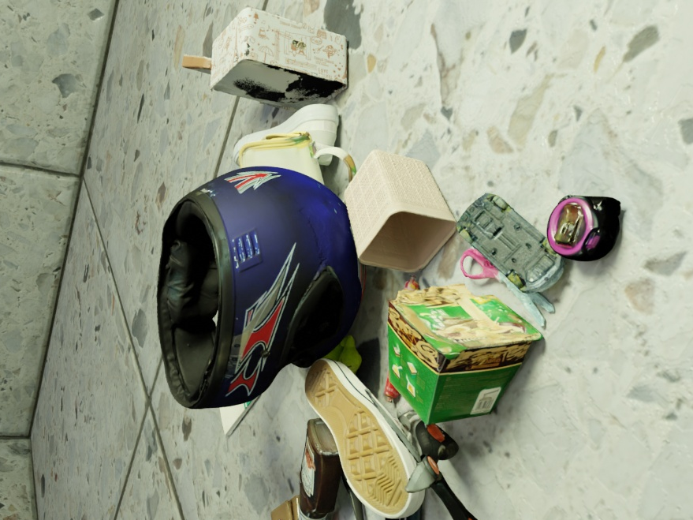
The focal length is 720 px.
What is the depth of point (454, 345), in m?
0.668
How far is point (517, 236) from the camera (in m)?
0.678
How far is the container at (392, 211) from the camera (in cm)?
84.1
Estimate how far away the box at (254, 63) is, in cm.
112.3
